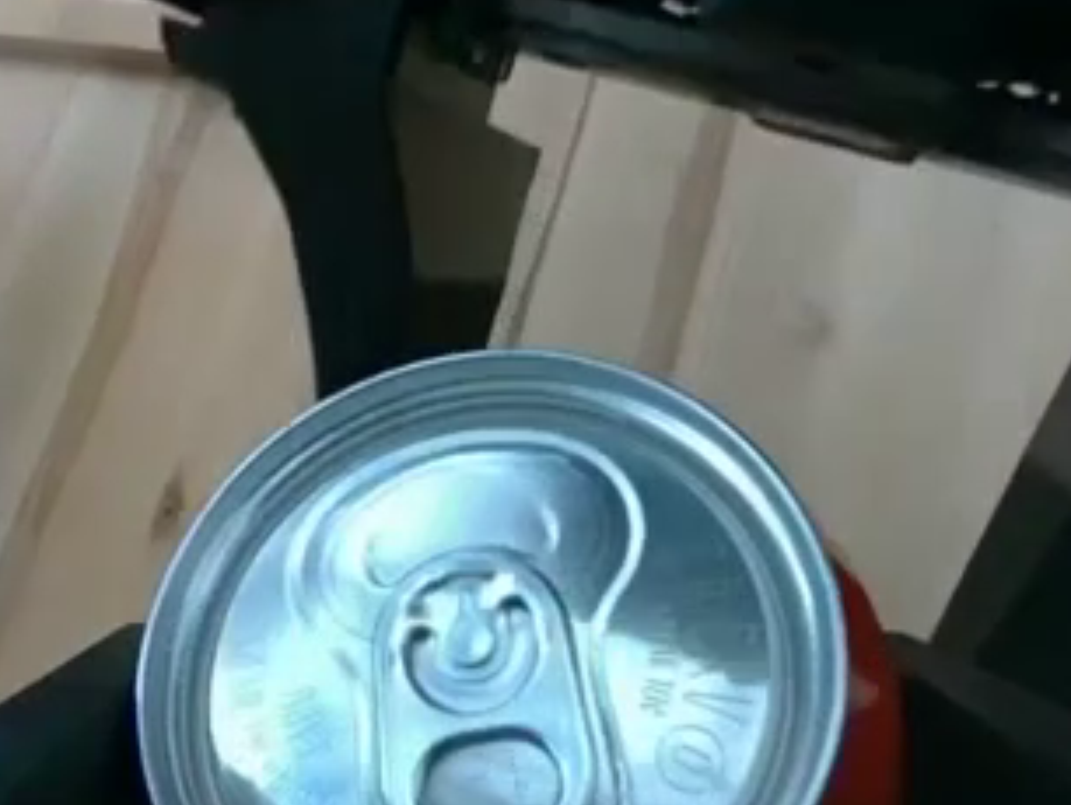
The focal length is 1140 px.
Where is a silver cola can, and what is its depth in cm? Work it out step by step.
Pixel: (523, 701)
Edges: (141, 726), (897, 726)
Size in the image = 897 − 141 = 756 px
Real size ≈ 5.9 cm
Depth = focal length × real size / size in the image = 1140 × 5.9 / 756 = 8.9 cm
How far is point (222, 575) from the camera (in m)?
0.095
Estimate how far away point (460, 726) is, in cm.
8.4
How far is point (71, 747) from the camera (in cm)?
7.9
